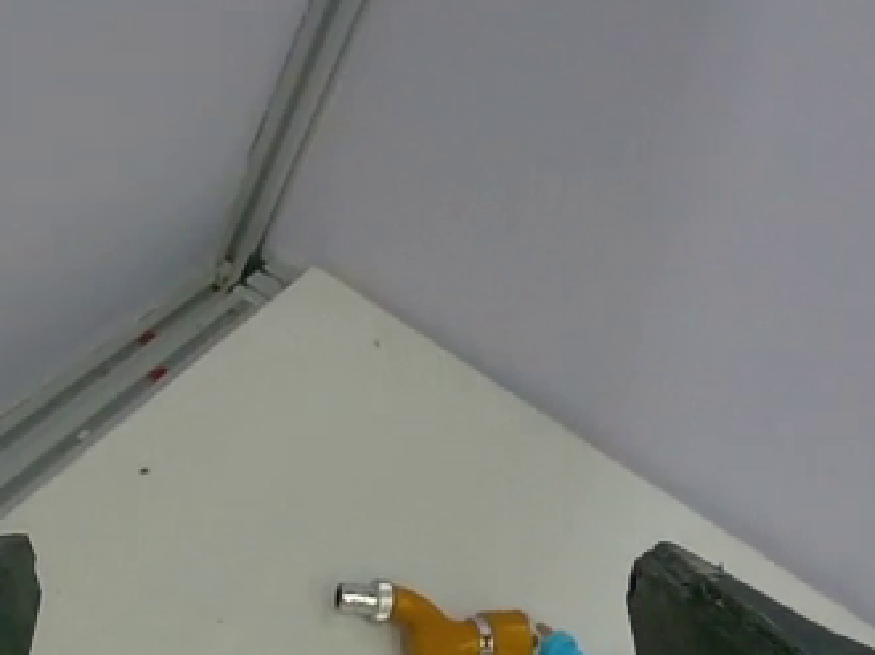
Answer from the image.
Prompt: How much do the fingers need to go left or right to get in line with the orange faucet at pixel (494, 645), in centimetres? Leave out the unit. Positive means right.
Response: 8.9

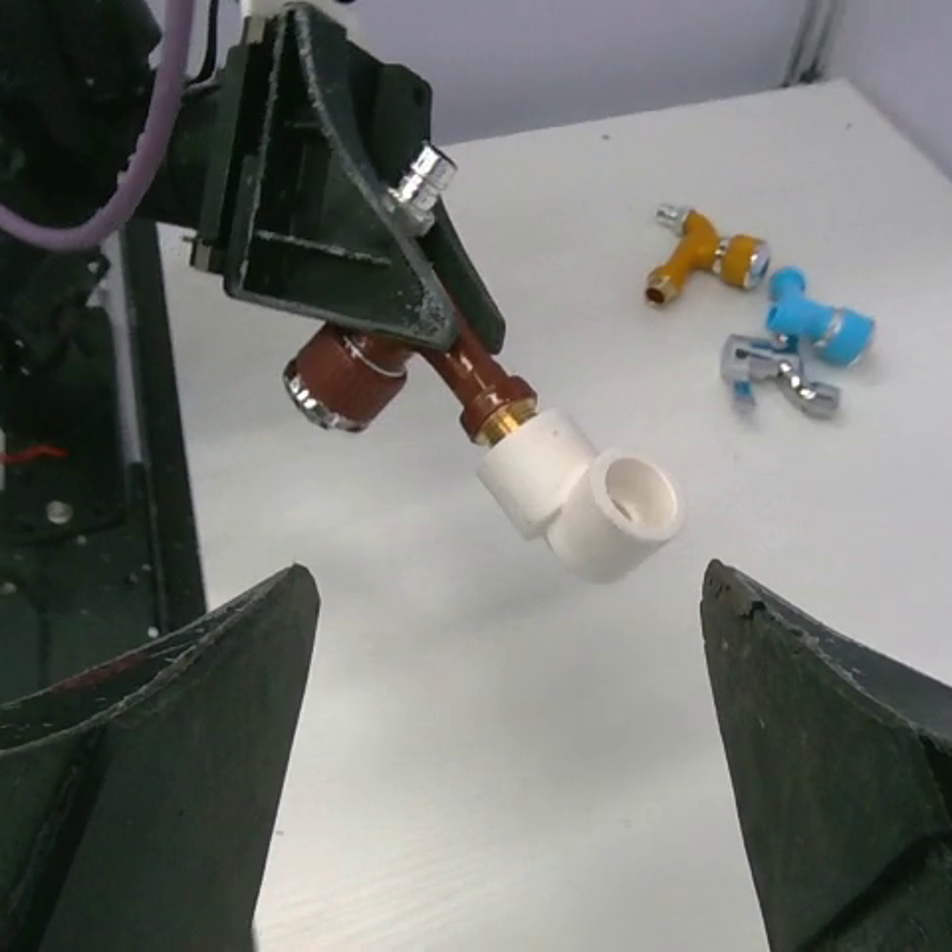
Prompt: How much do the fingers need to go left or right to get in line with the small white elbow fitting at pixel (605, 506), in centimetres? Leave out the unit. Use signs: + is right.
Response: 2.6

